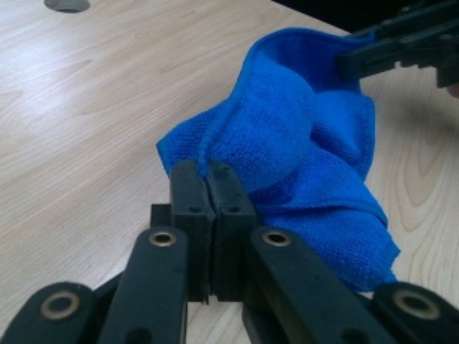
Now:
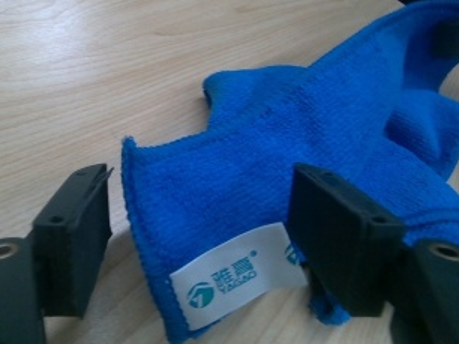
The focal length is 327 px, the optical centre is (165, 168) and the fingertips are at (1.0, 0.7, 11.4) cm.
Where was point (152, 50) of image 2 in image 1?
[78, 130]
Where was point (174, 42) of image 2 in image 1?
[99, 118]
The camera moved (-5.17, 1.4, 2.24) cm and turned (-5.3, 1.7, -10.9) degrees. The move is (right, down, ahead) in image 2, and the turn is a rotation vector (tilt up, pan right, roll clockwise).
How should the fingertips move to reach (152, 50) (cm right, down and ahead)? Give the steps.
Match in image 1: (78, 130)
Lens distortion: small
Without the rotation = (78, 130) rotated by (5.3, -1.7, 10.9) degrees = (78, 81)
Shift in x = 78 - 152 = -74 px
Pixels from centre = 78 - 165 = -87 px
Depth = (focal length × move right - pixels from centre × move ahead) / shift = (327 × (-5.17) - (-87) × 2.24) / (-74) = (-1690.59 - (-194.88)) / (-74) = -1495.71 / (-74) = 20.2 cm
Right of the camera = (x - centre x) × depth / focal length = (152 - 165) × 20.2 / 327 = -0.8 cm
Down from the camera = (y - centre y) × depth / focal length = (50 - 168) × 20.2 / 327 = -7.3 cm
From the fingertips = (right, down, depth) - fingertips = (-0.8, -7.3, 20.2) - (1.0, 0.7, 11.4) = (-1.8, -8.0, 8.8) cm
Would closing now pinch that exact spot? no
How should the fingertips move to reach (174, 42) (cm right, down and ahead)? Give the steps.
Match in image 1: (99, 118)
Lens distortion: small
Without the rotation = (99, 118) rotated by (5.3, -1.7, 10.9) degrees = (101, 73)
Shift in x = 101 - 174 = -73 px
Pixels from centre = 101 - 165 = -64 px
Depth = (focal length × move right - pixels from centre × move ahead) / shift = (327 × (-5.17) - (-64) × 2.24) / (-73) = (-1690.59 - (-143.36)) / (-73) = -1547.23 / (-73) = 21.2 cm
Right of the camera = (x - centre x) × depth / focal length = (174 - 165) × 21.2 / 327 = 0.6 cm
Down from the camera = (y - centre y) × depth / focal length = (42 - 168) × 21.2 / 327 = -8.2 cm
From the fingertips = (right, down, depth) - fingertips = (0.6, -8.2, 21.2) - (1.0, 0.7, 11.4) = (-0.4, -8.9, 9.8) cm
Would closing now pinch that exact spot? no
